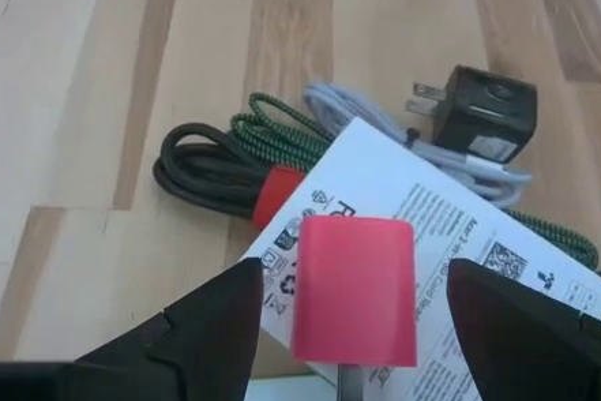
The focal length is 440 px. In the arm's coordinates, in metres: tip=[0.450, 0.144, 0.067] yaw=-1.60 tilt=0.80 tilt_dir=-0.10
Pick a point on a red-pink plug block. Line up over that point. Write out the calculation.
Red-pink plug block: at (355, 292)
Spot straight below the gripper: (355, 279)
Offset right in the picture ≈ 0.000 m
Offset up in the picture ≈ -0.003 m
Picture right, in the arm's axes = (cos(yaw), sin(yaw)) = (cos(-1.60), sin(-1.60)) = (-0.029, -1.000)
Picture up, in the arm's axes = (-sin(yaw), cos(yaw)) = (1.000, -0.029)
Move = offset right × picture right + offset up × picture up = 0.000 × (-0.029, -1.000) + (-0.003) × (1.000, -0.029) = (-0.003, 0.000) m
Target = tip + move = (0.450, 0.144) + (-0.003, 0.000) = (0.447, 0.144) m
Length of the move = √((-0.003)² + 0.000²) = 0.003 m
Lined up before the move (within 0.02 m)? 0.003 < 0.02, so yes
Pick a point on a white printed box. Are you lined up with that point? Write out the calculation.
White printed box: at (457, 242)
Spot straight below the gripper: (355, 279)
Offset right in the picture ≈ 0.042 m
Offset up in the picture ≈ 0.022 m
Picture right, in the arm's axes = (cos(yaw), sin(yaw)) = (cos(-1.60), sin(-1.60)) = (-0.029, -1.000)
Picture up, in the arm's axes = (-sin(yaw), cos(yaw)) = (1.000, -0.029)
Move = offset right × picture right + offset up × picture up = 0.042 × (-0.029, -1.000) + 0.022 × (1.000, -0.029) = (0.021, -0.043) m
Target = tip + move = (0.450, 0.144) + (0.021, -0.043) = (0.471, 0.101) m
Length of the move = √(0.021² + (-0.043)²) = 0.048 m
Lined up (within 0.02 m)? 0.048 ≥ 0.02, so no
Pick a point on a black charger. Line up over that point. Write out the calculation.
Black charger: at (487, 112)
Spot straight below the gripper: (355, 279)
Offset right in the picture ≈ 0.068 m
Offset up in the picture ≈ 0.087 m
Picture right, in the arm's axes = (cos(yaw), sin(yaw)) = (cos(-1.60), sin(-1.60)) = (-0.029, -1.000)
Picture up, in the arm's axes = (-sin(yaw), cos(yaw)) = (1.000, -0.029)
Move = offset right × picture right + offset up × picture up = 0.068 × (-0.029, -1.000) + 0.087 × (1.000, -0.029) = (0.085, -0.071) m
Target = tip + move = (0.450, 0.144) + (0.085, -0.071) = (0.535, 0.073) m
Length of the move = √(0.085² + (-0.071)²) = 0.111 m
Lined up before the move (within 0.02 m)? 0.111 ≥ 0.02, so no
